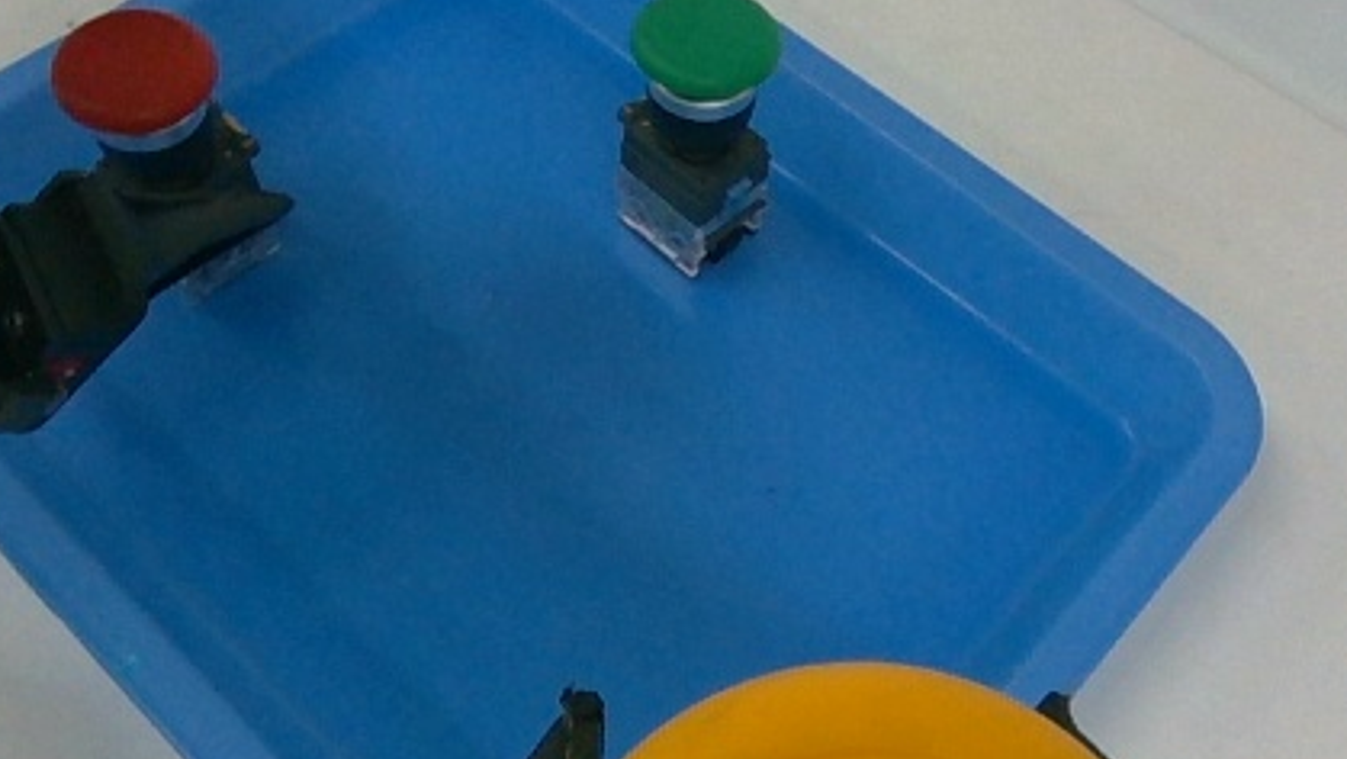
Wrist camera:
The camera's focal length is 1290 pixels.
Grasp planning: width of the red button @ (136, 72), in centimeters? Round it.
That'd be about 4 centimeters.
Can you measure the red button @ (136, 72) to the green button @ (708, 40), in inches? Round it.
approx 5 inches
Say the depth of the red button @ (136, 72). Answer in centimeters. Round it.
I'd say 30 centimeters.
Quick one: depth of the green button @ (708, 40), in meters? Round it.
Estimated at 0.32 meters.
